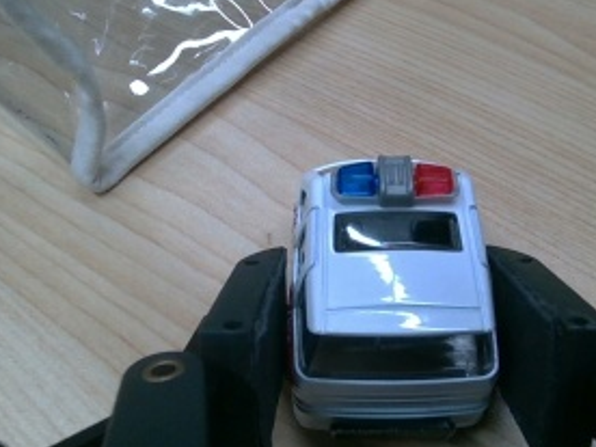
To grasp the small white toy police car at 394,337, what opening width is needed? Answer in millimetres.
roughly 34 millimetres
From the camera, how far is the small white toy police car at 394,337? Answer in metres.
roughly 0.073 metres
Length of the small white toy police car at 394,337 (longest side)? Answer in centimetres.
roughly 5.0 centimetres
